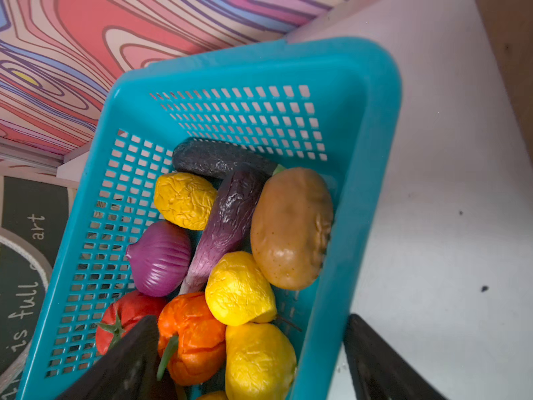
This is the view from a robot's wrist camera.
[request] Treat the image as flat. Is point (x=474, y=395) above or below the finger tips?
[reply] Below.
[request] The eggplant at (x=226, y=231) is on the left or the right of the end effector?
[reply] left
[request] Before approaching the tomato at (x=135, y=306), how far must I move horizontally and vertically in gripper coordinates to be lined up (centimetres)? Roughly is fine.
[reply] 11 left; 10 down
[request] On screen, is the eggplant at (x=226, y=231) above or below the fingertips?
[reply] Above.
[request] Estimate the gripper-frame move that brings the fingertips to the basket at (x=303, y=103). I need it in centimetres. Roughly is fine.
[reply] 4 right; 7 up; 9 forward
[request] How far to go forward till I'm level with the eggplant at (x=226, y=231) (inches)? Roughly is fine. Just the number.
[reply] 4
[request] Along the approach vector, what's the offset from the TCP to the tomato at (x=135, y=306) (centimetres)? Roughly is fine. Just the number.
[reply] 9
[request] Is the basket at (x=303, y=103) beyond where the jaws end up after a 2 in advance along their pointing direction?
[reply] Yes.
